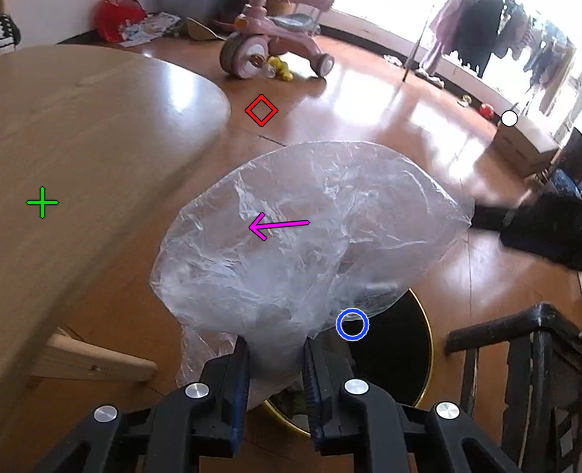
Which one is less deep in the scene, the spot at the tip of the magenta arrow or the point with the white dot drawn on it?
spot at the tip of the magenta arrow
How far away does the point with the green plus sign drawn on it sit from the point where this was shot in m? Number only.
0.106
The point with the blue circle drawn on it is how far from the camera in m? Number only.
0.475
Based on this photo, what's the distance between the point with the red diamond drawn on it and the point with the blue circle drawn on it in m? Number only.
0.908
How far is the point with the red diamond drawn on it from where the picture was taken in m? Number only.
1.088
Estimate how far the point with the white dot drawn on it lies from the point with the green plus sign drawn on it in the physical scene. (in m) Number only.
2.423
